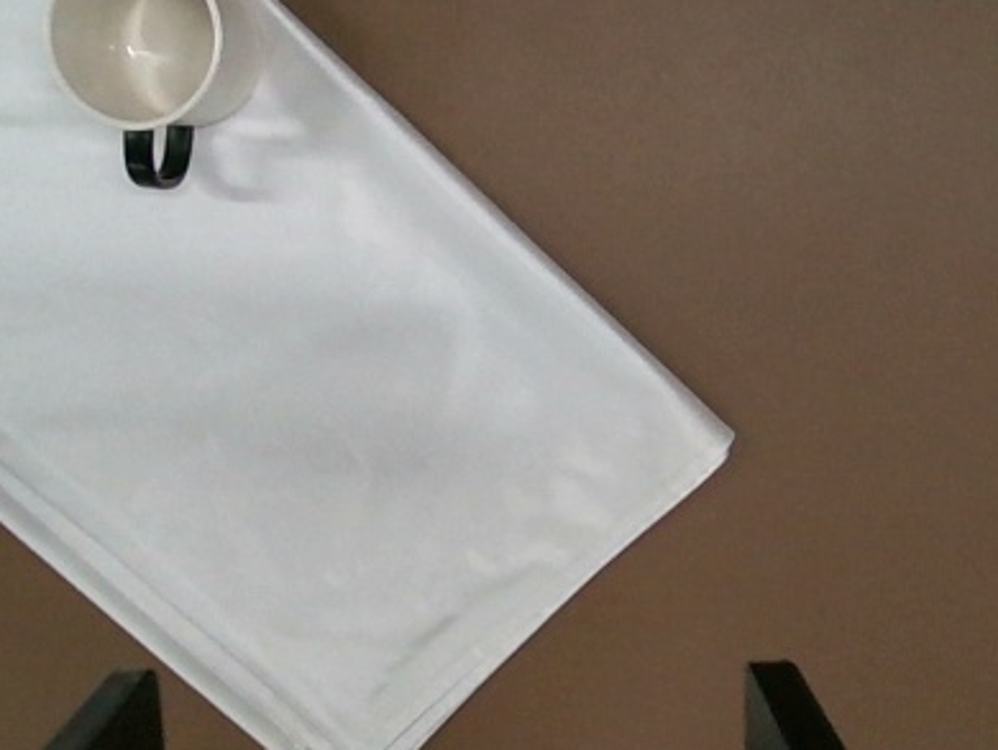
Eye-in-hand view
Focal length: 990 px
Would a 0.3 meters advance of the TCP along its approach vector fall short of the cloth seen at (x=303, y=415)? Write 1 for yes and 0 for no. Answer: 1
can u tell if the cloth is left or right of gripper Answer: Left
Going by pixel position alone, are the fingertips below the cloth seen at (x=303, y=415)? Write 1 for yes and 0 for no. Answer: 1
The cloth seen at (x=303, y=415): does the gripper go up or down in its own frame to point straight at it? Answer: Down
